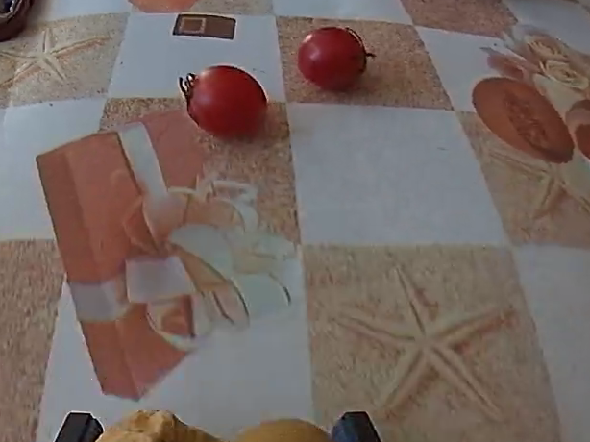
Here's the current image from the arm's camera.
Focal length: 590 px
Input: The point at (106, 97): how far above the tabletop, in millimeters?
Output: 0 mm
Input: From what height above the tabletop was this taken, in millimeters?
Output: 122 mm
